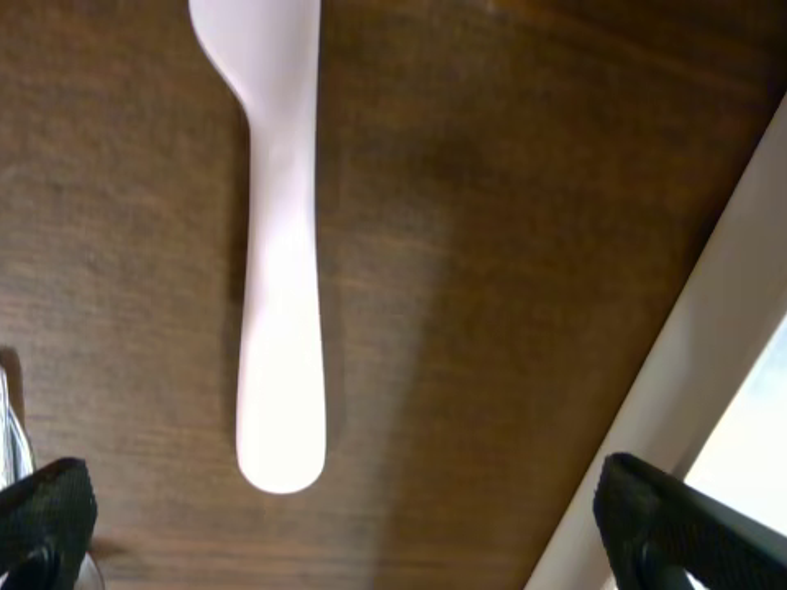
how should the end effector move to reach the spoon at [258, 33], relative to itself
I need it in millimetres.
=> 16 to the left, 73 up, 37 forward
